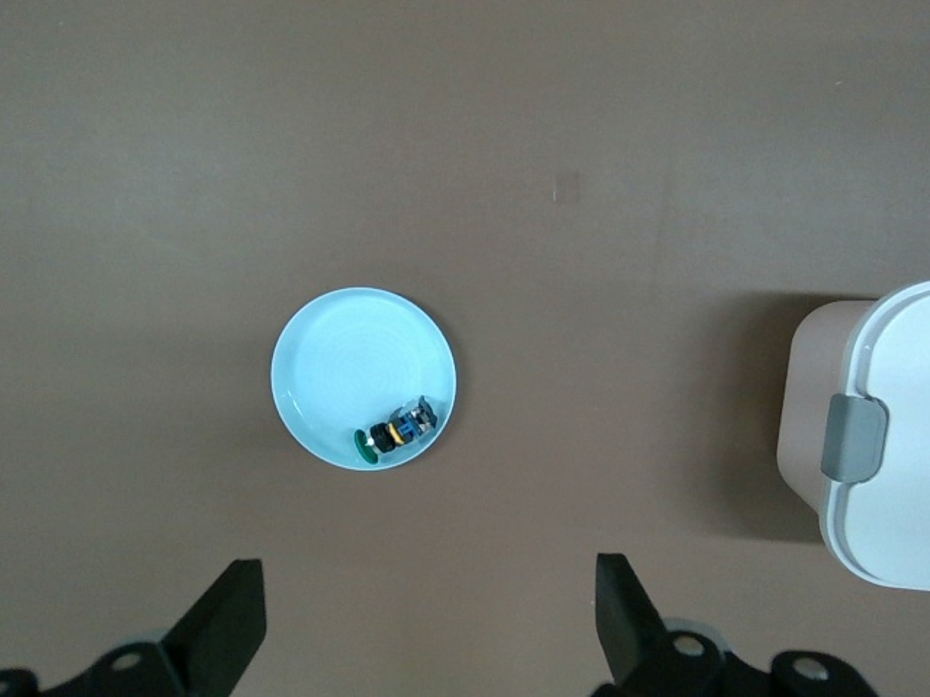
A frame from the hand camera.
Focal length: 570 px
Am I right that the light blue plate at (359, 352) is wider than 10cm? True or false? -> true
